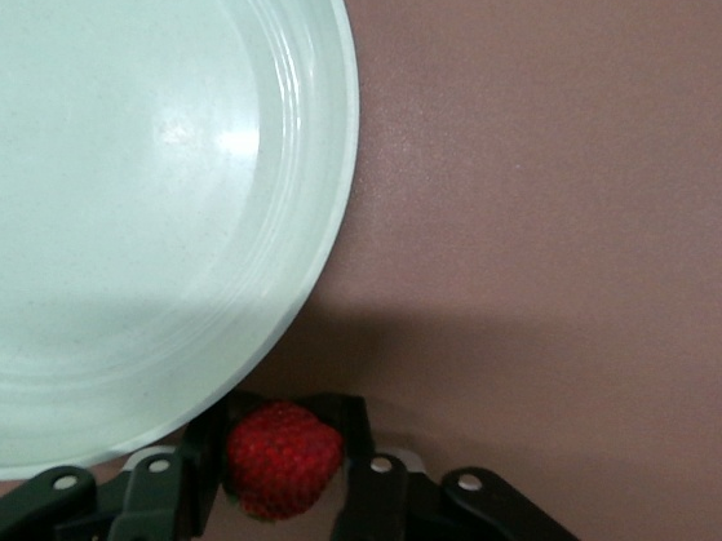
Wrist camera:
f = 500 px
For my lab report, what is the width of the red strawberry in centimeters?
2.9
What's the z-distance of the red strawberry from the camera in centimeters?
12.9
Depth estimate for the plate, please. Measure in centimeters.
15.1
